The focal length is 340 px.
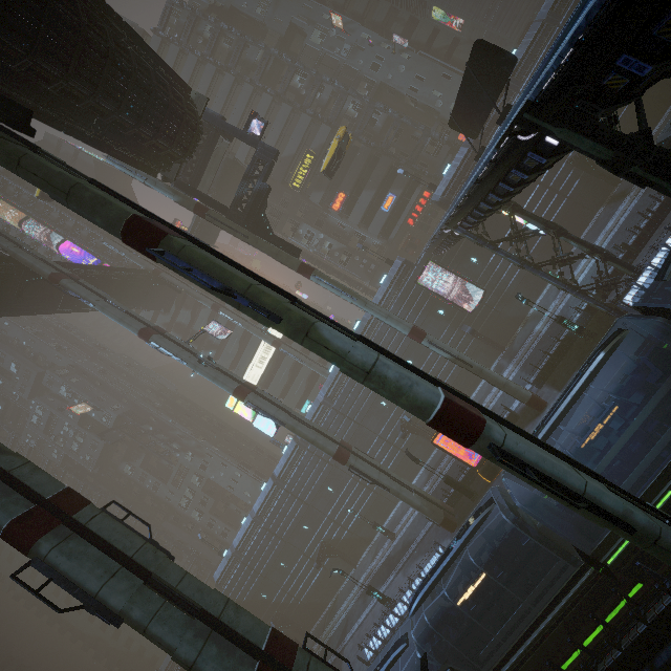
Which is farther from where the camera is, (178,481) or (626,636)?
(178,481)

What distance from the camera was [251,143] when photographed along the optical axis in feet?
80.5

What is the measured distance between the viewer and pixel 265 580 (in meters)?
42.5

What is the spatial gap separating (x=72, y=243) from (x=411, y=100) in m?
56.9

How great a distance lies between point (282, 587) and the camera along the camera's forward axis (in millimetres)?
41969

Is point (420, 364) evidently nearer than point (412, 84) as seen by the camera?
Yes

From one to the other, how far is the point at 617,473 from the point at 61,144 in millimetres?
81653

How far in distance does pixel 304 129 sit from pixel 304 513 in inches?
1909

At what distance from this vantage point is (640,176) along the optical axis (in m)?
8.19

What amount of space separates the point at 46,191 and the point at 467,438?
1248cm

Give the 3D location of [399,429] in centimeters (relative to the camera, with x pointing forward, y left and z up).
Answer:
(3409, -655, -954)

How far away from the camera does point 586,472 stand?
8.30m

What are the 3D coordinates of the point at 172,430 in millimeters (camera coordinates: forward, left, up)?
(58469, 28412, -16536)

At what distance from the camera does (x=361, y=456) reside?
25.7 meters

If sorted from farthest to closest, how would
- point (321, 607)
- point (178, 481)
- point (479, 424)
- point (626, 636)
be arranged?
1. point (178, 481)
2. point (321, 607)
3. point (626, 636)
4. point (479, 424)

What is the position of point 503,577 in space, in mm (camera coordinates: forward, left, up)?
(13031, -6536, -9387)

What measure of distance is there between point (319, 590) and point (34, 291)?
148ft

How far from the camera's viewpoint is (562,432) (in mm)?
20109

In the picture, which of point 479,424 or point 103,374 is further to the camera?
point 103,374

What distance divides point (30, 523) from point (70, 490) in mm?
1638

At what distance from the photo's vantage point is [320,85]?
4428 centimetres

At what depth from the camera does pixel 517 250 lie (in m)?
21.5

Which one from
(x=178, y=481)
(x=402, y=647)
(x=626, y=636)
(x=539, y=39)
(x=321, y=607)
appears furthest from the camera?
(x=178, y=481)
